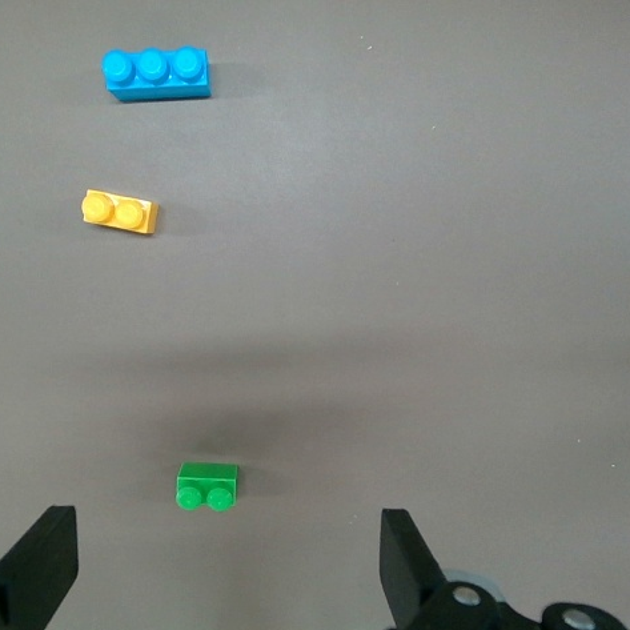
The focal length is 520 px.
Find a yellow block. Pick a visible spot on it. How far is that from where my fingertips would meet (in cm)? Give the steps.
Where the fingertips would meet: at (231, 520), depth ~ 16.4 cm
Yellow block: at (107, 209), depth ~ 48.0 cm
Ahead = object depth - fingertip depth = 48.0 - 16.4 = 31.6 cm
Right of the fingertips ~ -13.6 cm
Down from the fingertips ~ -17.0 cm
Total distance = sqrt(ahead**2 + right**2 + down**2) = sqrt(31.6**2 + (-13.6)**2 + (-17.0)**2) = 38.4 cm
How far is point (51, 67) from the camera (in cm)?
50.7
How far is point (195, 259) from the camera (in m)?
0.543
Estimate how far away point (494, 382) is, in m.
0.570
